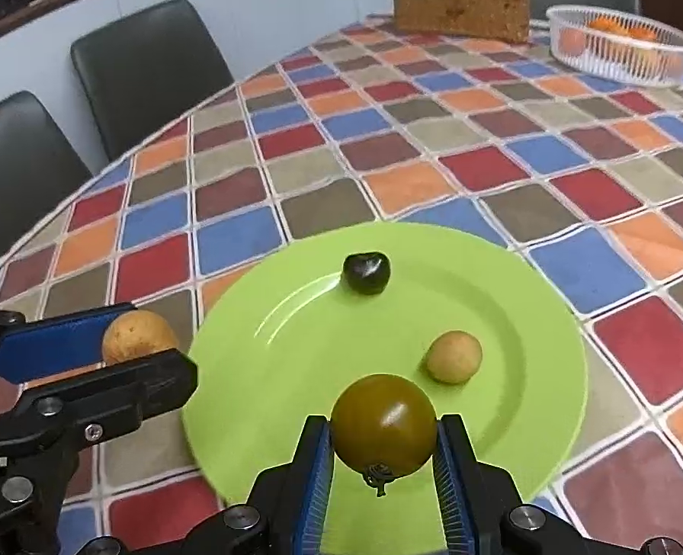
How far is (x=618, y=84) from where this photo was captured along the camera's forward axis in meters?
0.562

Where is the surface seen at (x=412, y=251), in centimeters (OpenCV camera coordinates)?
(4.7, -1.7, 30.8)

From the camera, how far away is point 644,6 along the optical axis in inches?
60.86

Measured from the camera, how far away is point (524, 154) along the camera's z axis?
41.8 cm

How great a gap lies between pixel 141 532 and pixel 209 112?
55.2 centimetres

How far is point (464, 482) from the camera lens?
0.283 feet

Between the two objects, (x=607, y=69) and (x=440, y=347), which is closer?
(x=440, y=347)

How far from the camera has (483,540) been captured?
7.0 centimetres

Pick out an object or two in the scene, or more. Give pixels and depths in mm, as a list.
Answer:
- small tan fruit (453, 357): 229 mm
- small dark fruit (367, 271): 286 mm
- olive-green round fruit (384, 425): 108 mm

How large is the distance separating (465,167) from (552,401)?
0.843 feet

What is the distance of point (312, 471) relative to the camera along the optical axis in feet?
0.309

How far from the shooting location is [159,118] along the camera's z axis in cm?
99.0

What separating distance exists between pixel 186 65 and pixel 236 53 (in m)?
0.310

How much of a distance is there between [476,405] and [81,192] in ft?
1.629

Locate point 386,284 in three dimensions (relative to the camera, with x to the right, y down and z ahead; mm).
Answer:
(28, 5, 294)

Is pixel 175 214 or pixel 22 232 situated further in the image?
pixel 22 232

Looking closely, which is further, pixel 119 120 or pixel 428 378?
pixel 119 120

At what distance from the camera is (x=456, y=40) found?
749 mm
